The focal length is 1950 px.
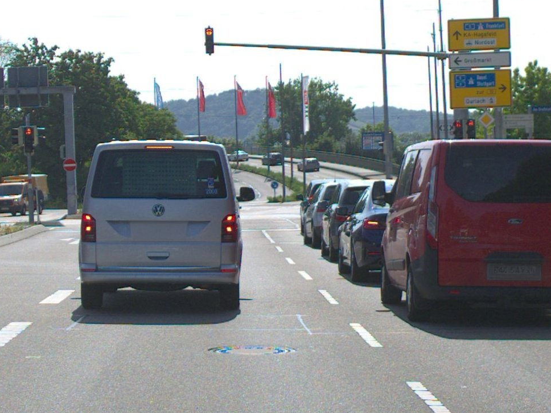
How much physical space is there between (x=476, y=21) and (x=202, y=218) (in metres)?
41.6

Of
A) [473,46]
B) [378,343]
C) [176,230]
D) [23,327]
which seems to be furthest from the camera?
[473,46]

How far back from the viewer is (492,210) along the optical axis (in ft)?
66.8

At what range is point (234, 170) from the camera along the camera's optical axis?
70.9ft

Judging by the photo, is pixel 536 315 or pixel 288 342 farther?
pixel 536 315

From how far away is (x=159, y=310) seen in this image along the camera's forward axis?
22.1 m

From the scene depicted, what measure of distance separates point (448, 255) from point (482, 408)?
298 inches

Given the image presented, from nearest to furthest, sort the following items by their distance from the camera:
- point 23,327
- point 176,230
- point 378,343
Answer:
point 378,343 → point 23,327 → point 176,230

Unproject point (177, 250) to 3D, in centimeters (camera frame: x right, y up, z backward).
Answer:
(-108, -48, -2156)

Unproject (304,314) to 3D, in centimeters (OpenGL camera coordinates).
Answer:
(33, -120, -2179)

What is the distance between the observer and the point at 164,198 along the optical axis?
70.7 ft

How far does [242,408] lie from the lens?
13.0 meters

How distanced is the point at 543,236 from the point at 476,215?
74 centimetres

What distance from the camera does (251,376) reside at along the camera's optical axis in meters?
15.1

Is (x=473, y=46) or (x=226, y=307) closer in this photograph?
(x=226, y=307)

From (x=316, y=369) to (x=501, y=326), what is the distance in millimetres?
4872

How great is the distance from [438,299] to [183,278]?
2824 millimetres

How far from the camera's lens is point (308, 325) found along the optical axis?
20.1 meters

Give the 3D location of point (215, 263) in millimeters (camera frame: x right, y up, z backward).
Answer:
(-664, -627, -21625)

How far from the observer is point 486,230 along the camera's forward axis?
20395 mm

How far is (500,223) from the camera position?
66.9 ft

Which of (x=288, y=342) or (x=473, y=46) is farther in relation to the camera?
(x=473, y=46)

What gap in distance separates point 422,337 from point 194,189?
4.07 m
